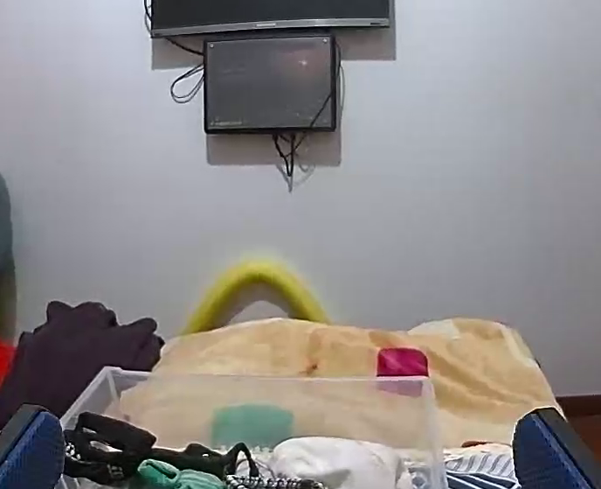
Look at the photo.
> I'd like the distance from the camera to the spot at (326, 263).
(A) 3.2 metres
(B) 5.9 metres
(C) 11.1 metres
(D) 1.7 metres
(D)
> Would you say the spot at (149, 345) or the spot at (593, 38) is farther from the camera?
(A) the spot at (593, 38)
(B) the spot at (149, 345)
(A)
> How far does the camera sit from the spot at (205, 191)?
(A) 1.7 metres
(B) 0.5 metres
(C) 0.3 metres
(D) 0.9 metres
(A)
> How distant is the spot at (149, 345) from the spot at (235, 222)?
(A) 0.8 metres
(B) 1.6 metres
(A)
